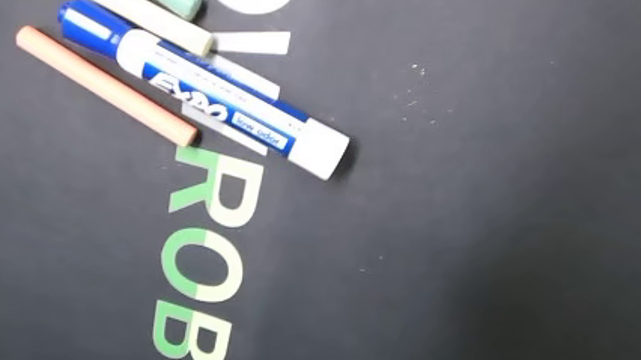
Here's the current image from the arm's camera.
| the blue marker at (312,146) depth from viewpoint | 0.190 metres |
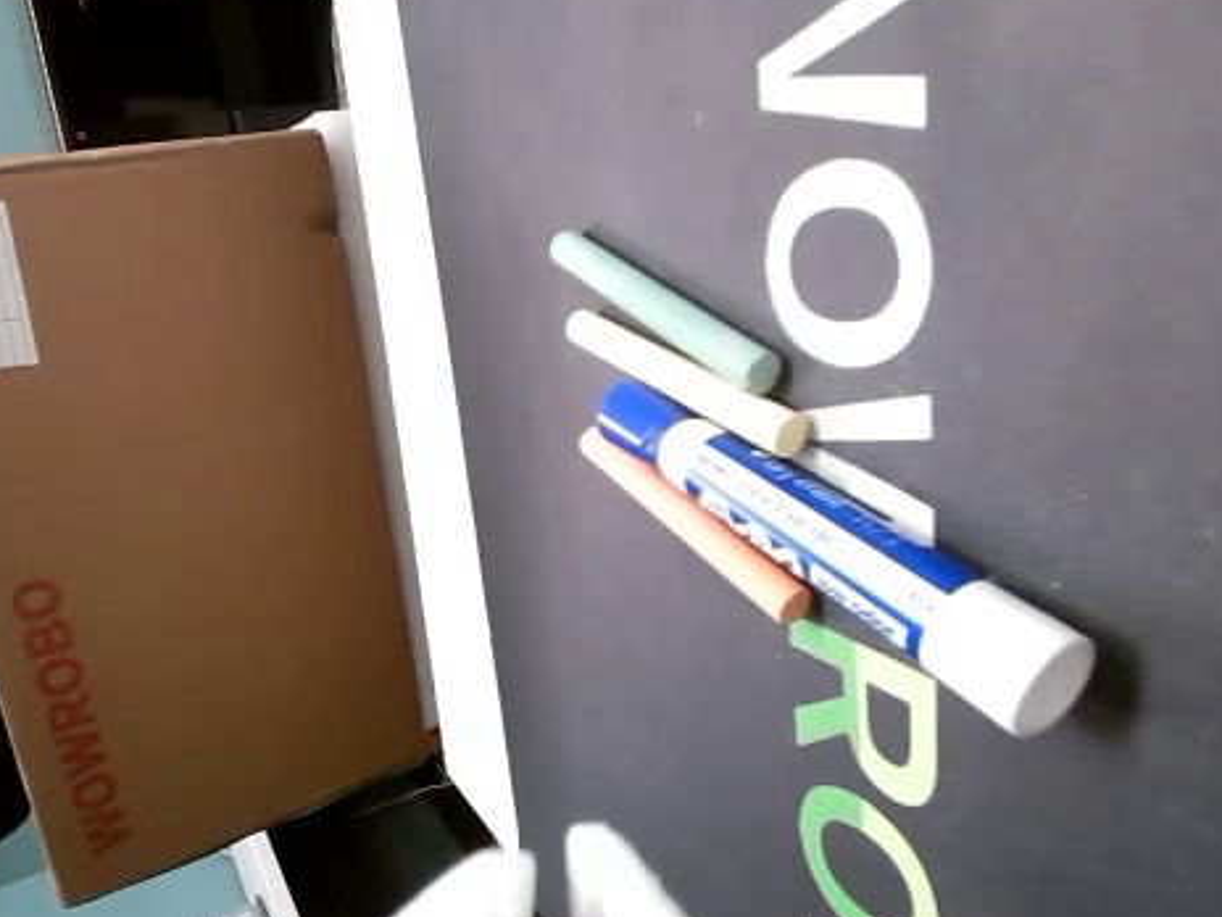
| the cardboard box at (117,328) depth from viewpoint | 0.450 metres |
